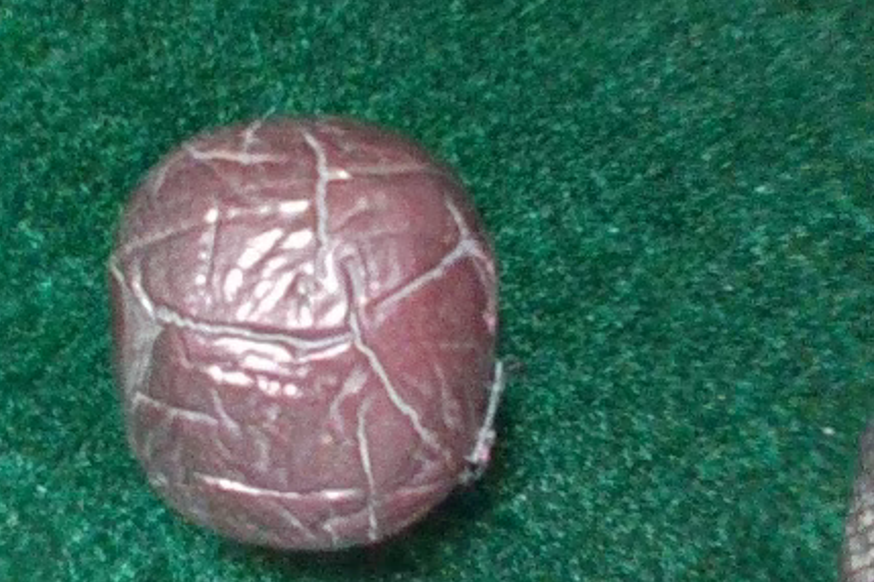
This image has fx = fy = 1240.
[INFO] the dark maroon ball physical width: 48 mm
